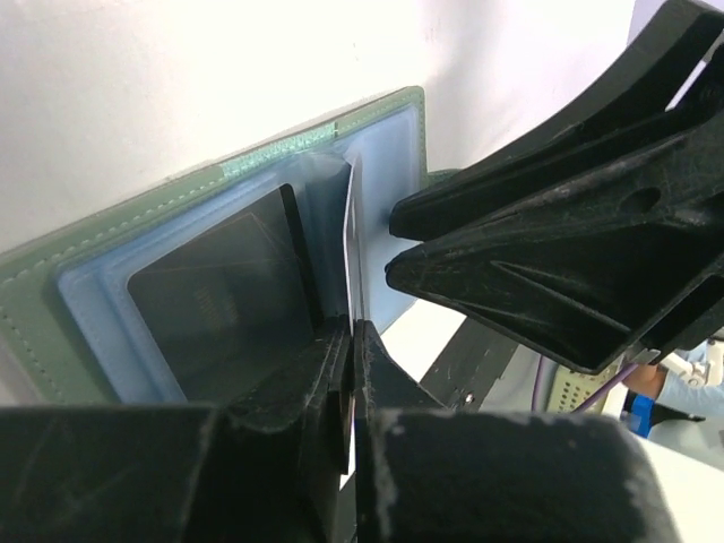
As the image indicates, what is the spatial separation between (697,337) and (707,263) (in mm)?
35

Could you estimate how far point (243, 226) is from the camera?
0.124 m

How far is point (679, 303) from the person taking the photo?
0.145 metres

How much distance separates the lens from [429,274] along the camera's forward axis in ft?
0.510

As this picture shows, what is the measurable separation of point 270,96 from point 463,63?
12.2 cm

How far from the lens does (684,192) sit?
0.370 feet

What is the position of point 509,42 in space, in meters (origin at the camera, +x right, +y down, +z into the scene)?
(0.079, -0.130, 0.244)

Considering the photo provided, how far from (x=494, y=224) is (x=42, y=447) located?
0.428 feet

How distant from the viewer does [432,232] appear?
0.183 meters

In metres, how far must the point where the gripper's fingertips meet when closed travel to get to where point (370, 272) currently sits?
0.043

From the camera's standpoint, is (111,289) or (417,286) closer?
(111,289)

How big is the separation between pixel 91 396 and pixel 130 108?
66 mm

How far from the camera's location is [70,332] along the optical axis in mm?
95

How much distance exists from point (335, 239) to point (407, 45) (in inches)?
3.21

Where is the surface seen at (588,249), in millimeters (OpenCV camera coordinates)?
(70, -8, 138)

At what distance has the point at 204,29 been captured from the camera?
4.03 inches

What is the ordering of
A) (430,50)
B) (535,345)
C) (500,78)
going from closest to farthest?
(535,345) < (430,50) < (500,78)

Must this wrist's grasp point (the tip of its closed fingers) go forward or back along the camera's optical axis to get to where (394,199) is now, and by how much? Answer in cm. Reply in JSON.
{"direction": "forward", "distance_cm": 3.9}

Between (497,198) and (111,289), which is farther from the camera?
(497,198)

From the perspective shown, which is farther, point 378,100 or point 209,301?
point 378,100

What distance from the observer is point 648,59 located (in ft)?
0.467

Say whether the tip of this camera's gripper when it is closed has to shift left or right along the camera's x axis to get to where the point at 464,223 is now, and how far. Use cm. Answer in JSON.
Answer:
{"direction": "right", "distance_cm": 4.4}

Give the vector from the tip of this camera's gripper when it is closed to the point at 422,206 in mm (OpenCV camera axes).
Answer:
(27, -44, 26)

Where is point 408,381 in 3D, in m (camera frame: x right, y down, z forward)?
(0.009, 0.021, 0.090)

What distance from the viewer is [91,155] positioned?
9.0 cm

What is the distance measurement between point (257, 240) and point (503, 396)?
408mm

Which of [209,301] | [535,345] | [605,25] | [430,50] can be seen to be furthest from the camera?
[605,25]
